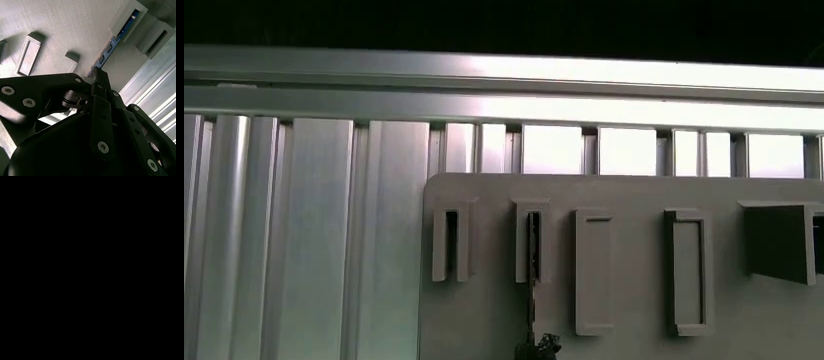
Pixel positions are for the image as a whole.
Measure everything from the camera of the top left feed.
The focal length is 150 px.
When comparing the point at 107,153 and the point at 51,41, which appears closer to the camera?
the point at 107,153

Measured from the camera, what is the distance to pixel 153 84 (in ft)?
0.67

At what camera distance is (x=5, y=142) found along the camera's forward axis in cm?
7.1

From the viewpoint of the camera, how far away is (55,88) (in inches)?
3.87

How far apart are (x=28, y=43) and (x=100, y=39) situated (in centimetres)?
8.2

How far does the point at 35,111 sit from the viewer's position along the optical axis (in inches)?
2.88

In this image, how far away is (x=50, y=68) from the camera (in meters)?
0.19

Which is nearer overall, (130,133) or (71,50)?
(130,133)

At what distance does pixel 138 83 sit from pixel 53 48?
0.403ft

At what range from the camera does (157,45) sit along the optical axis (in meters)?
0.14

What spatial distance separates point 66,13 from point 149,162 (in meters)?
0.15

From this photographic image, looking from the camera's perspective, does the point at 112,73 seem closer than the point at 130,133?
No

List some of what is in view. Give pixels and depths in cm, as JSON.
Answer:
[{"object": "grey holder plate", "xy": [63, 29], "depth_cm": 16.4}]

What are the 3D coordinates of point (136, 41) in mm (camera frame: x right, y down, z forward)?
(56, -54, 167)

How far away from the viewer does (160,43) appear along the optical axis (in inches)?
5.65

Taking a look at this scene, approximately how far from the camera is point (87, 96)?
0.12 metres

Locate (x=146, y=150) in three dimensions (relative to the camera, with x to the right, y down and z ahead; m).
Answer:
(0.030, 0.032, 0.076)

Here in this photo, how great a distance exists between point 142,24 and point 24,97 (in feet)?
0.47
